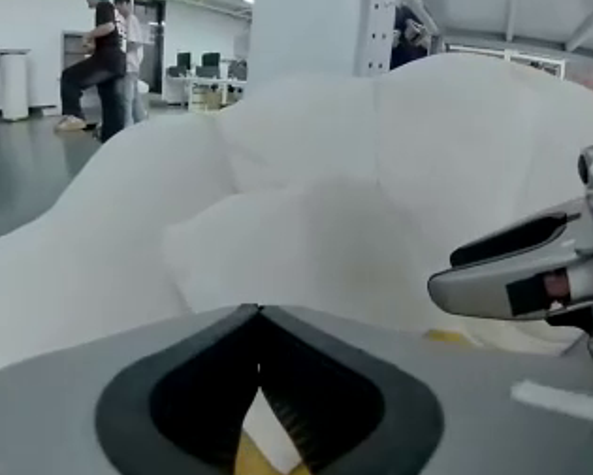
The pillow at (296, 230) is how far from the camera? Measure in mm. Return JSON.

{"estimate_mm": 256}

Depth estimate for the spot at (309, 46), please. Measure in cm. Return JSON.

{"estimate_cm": 46.3}

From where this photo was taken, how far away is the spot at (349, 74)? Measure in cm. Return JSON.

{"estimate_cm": 51.3}

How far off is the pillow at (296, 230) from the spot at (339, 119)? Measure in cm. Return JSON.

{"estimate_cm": 18.8}

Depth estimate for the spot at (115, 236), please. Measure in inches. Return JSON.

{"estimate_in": 9.1}

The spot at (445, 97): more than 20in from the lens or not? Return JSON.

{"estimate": false}

